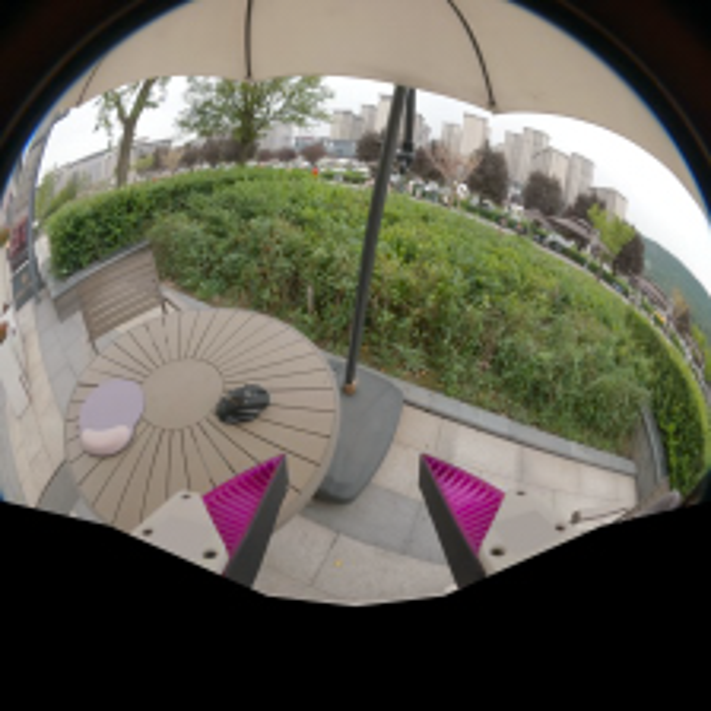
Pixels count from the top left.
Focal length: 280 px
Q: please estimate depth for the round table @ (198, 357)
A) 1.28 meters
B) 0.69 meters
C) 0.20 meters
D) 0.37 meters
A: B)
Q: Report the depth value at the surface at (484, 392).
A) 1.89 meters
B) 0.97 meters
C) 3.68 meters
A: A)
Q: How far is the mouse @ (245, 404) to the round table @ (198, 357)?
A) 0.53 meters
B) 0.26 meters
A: B)
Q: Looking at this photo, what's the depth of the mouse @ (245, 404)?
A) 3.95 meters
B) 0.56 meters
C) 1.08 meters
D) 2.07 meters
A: B)
